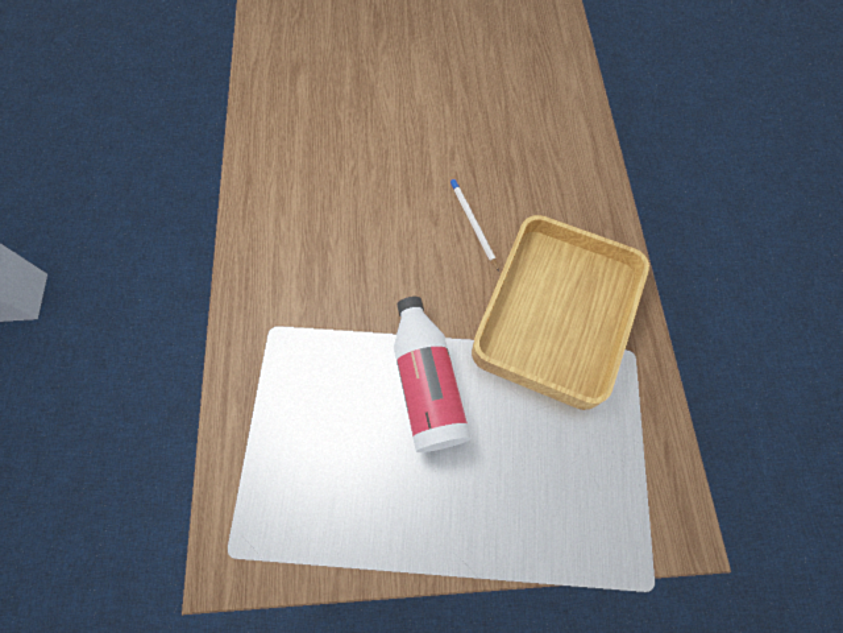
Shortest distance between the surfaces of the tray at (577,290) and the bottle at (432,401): 2.9 cm
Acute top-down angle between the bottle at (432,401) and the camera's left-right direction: 77°
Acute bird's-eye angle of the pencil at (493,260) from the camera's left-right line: 68°
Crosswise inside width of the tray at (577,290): 14.8 cm
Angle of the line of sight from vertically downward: 22°
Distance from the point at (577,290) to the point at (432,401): 24.1 cm
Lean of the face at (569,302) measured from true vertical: 90°
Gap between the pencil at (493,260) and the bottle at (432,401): 11.1 cm
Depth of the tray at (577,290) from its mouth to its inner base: 3.0 cm
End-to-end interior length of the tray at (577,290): 19.3 cm
